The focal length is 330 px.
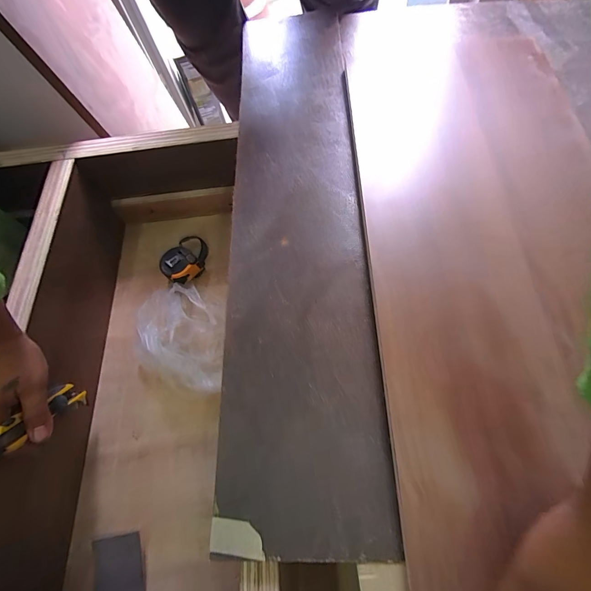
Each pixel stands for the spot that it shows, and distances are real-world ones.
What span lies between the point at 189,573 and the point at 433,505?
333mm

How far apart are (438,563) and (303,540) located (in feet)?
0.348

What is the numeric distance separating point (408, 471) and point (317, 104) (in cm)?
48.4

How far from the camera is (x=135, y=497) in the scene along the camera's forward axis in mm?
454

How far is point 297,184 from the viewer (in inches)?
17.22

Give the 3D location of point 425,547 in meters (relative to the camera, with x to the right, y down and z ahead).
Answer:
(0.100, 0.194, 0.257)

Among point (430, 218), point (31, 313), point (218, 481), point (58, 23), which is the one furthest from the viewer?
point (58, 23)

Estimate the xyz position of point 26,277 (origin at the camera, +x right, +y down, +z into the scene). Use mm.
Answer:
(-353, -24, 441)

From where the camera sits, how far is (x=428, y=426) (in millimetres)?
289

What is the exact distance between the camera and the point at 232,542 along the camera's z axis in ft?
0.942

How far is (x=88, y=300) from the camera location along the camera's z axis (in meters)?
0.516

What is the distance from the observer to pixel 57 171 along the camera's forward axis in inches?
19.98

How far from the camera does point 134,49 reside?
2.263 feet

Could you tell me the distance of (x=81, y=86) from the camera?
527 mm

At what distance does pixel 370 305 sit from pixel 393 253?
0.198ft

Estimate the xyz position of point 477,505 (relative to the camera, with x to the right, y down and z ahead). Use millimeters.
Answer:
(143, 165, 262)

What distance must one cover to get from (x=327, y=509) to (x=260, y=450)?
0.077 metres

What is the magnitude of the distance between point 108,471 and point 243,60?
0.663m

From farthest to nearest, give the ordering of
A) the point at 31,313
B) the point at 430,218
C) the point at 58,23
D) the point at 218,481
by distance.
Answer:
1. the point at 58,23
2. the point at 31,313
3. the point at 430,218
4. the point at 218,481

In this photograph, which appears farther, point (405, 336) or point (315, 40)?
point (315, 40)

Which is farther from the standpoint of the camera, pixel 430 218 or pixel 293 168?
pixel 293 168

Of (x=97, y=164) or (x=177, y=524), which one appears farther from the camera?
(x=97, y=164)

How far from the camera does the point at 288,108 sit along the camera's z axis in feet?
1.629
